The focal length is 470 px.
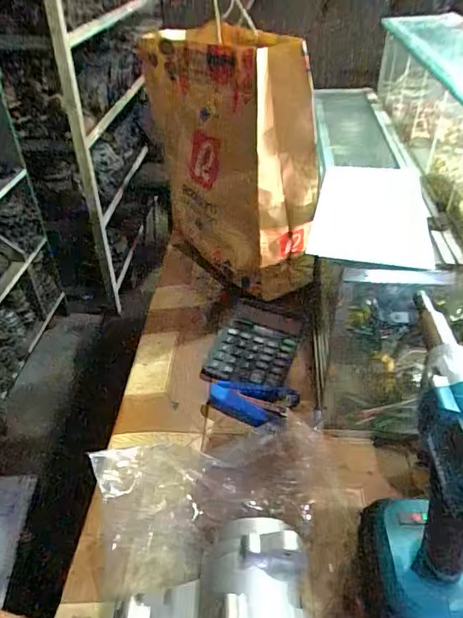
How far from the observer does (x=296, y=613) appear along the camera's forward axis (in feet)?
1.25

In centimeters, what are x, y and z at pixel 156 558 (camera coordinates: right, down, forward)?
(-7.8, 25.7, 48.7)

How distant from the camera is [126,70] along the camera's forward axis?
2059 millimetres

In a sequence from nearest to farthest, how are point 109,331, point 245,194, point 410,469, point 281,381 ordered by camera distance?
point 410,469 → point 281,381 → point 245,194 → point 109,331

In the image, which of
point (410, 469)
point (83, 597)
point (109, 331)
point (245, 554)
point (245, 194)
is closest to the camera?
point (245, 554)

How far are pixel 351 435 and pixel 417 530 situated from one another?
22.2 centimetres

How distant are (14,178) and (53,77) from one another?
38.3cm

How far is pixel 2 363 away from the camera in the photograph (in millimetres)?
1674

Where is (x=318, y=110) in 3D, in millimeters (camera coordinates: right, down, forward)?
(143, -326, 774)

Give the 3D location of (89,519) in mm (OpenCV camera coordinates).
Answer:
(-153, 228, 510)

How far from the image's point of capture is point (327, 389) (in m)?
0.65

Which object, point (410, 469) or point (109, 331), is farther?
point (109, 331)

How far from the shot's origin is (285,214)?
2.432 feet

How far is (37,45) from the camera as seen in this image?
153.8cm

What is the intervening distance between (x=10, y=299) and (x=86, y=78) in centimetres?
111.8

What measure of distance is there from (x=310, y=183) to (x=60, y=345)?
1552 mm

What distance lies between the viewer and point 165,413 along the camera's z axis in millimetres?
637

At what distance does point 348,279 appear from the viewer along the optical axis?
45.3 cm

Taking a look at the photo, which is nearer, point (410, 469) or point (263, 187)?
point (410, 469)

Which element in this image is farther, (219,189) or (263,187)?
(219,189)

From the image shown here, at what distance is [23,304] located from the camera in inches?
73.23

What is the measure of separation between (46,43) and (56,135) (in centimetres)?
32.6

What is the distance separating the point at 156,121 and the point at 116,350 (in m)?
1.04
